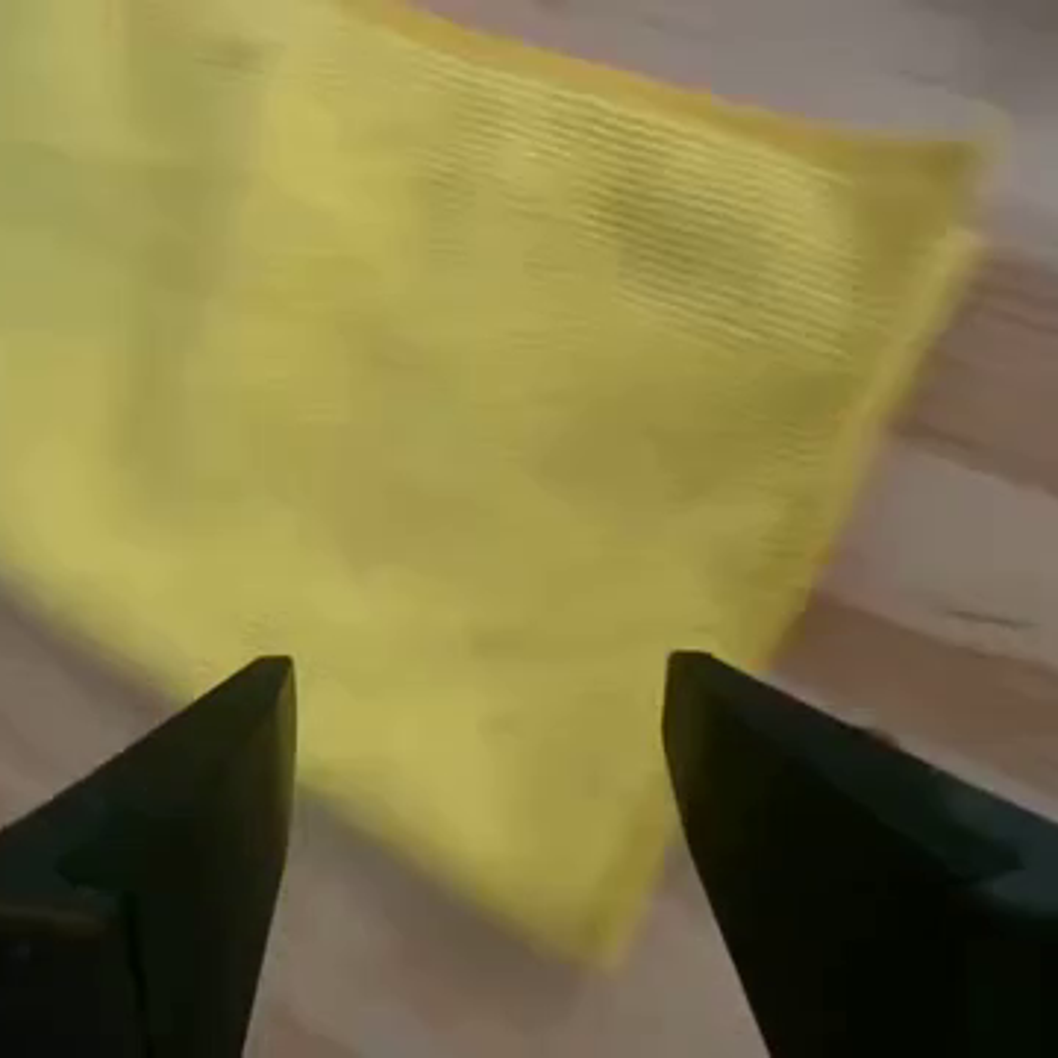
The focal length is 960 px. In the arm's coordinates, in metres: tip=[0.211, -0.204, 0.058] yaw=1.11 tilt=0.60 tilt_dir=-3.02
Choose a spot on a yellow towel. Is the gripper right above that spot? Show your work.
Yellow towel: pixel (365, 336)
Spot straight below the gripper: (590, 682)
Gap right in the image: about -0.044 m
Gap up in the image: about 0.071 m
Image right, in the arm's axes = (cos(yaw), sin(yaw)) = (cos(1.11), sin(1.11)) = (0.445, 0.896)
Image up, in the arm's axes = (-sin(yaw), cos(yaw)) = (-0.896, 0.445)
Move = gap right * image right + gap up * image up = -0.044 * (0.445, 0.896) + 0.071 * (-0.896, 0.445) = (-0.083, -0.008) m
Goal = tip + move = (0.211, -0.204) + (-0.083, -0.008) = (0.128, -0.212) m
Distance to move = sqrt((-0.083)^2 + (-0.008)^2) = 0.083 m
Lined up (within 0.02 m)? 0.083 >= 0.02, so no
